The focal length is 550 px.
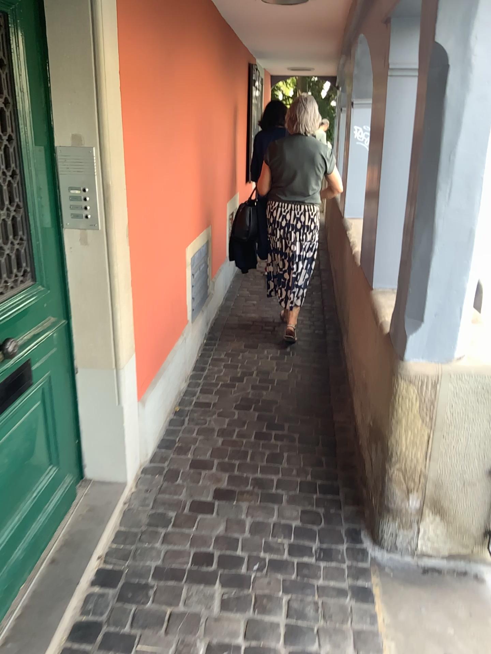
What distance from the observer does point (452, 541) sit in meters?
1.93

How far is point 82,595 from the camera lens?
175 centimetres

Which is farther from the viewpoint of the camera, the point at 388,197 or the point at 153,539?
the point at 388,197

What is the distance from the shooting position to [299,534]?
2.07m

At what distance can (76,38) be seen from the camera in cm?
173

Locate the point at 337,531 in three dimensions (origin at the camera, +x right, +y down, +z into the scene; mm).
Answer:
(356, 810, 2090)

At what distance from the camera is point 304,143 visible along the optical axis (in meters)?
3.66

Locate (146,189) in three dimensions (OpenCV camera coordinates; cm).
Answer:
(-41, -54, 225)

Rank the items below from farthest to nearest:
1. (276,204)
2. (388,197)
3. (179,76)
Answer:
1. (276,204)
2. (179,76)
3. (388,197)

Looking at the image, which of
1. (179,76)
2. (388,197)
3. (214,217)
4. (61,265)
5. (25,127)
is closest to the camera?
(25,127)

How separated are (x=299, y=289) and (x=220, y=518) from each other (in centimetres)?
200

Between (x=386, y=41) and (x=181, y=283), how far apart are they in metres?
1.58

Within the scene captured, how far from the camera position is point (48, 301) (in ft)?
6.20

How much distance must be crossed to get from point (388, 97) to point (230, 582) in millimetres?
2099

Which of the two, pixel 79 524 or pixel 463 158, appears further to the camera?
pixel 79 524

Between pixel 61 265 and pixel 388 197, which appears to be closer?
pixel 61 265

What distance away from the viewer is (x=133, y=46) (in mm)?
2018

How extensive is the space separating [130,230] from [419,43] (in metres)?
1.18

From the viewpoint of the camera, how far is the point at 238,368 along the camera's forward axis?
3.45 metres

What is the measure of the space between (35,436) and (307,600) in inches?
41.0

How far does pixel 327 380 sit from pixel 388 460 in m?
1.41

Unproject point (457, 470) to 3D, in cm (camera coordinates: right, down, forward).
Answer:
(72, 51, 184)

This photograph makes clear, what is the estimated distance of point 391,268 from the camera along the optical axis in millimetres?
2619
